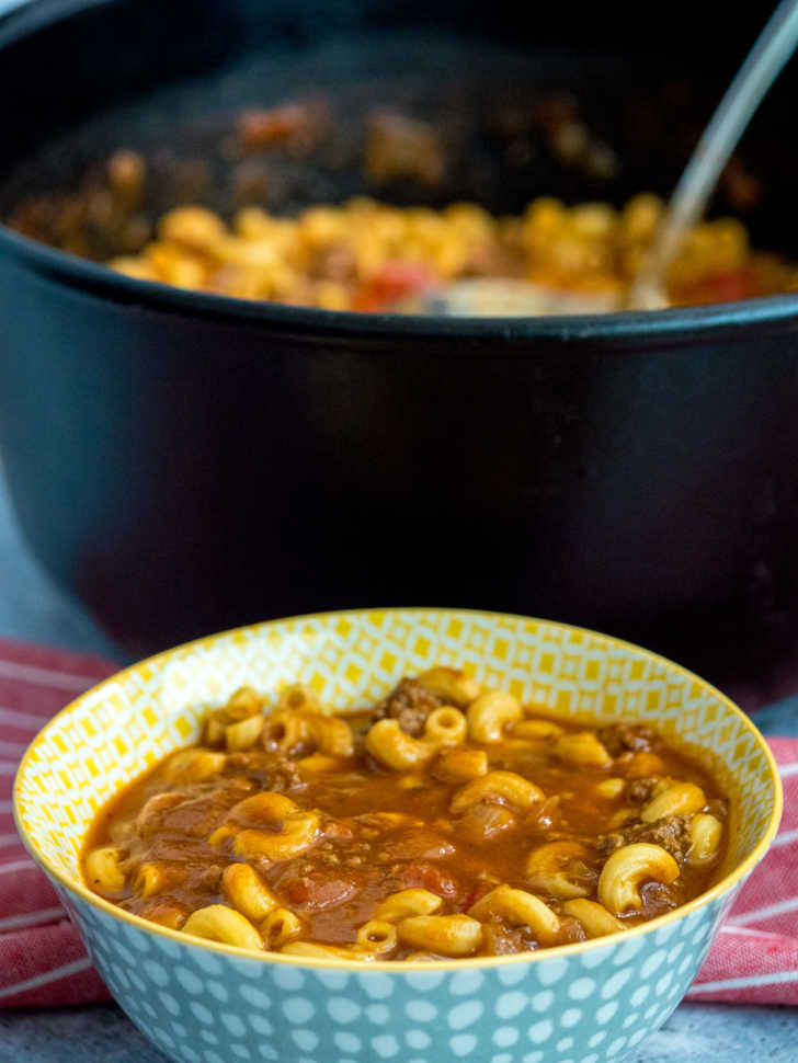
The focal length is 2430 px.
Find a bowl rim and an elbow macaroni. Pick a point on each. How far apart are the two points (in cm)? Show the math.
Bowl rim: at (407, 968), depth ≈ 46.1 cm
Elbow macaroni: at (634, 875), depth ≈ 50.1 cm
Offset in the image plane ≈ 4.8 cm
Depth offset = 50.1 − 46.1 = 4.0 cm
Straight-line distance = √(offset in the image plane² + depth offset²) = √(4.8² + 4.0²) = 6.2 cm
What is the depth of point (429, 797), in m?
0.540
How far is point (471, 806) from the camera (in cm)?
52.9
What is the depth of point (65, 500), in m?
0.680
